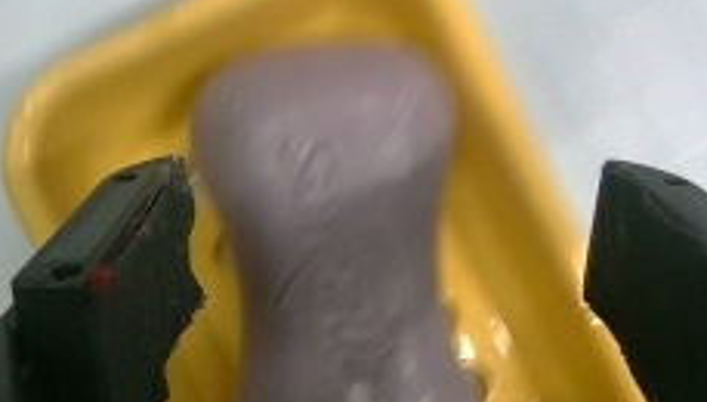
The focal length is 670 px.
Q1. Which is nearest the camera out of the yellow tray @ <541, 326> and the spot at <285, 106>? Use a full sentence.
A1. When the yellow tray @ <541, 326> and the spot at <285, 106> are compared by distance to the camera, the closer is the spot at <285, 106>.

Q2. Find the real distance, not the image one, between the spot at <297, 350> and the yellow tray @ <541, 326>. Report lengths in cm. Use a full sentence.
A2. A straight line from the spot at <297, 350> to the yellow tray @ <541, 326> would be 6.3 cm long.

Q3. Find which of the spot at <591, 23> and the spot at <297, 350> lies farther from the camera. Use a full sentence.
A3. Comparing the spot at <297, 350> and the spot at <591, 23>, the more distant object is the spot at <591, 23>.

Q4. Which of the spot at <409, 168> and the spot at <594, 32> is the camera farther from? Use a full sentence.
A4. Of the spot at <409, 168> and the spot at <594, 32>, the one with the larger depth is the spot at <594, 32>.

Q5. Measure the straight-line distance from the spot at <409, 168> to the spot at <594, 32>. Report lengths in cm. Use a full sentence.
A5. In the real scene, the spot at <409, 168> and the spot at <594, 32> are separated by 6.5 cm, point to point.

Q6. Estimate the camera's range to the spot at <498, 165>. Report lengths in cm. Use a full sentence.
A6. From where the picture was taken, the spot at <498, 165> is about 14.7 cm away.

Q7. At what distance from the camera does the spot at <458, 394> appear? Report lengths in cm. Use a full sentence.
A7. The spot at <458, 394> is at a depth of 13.5 cm.

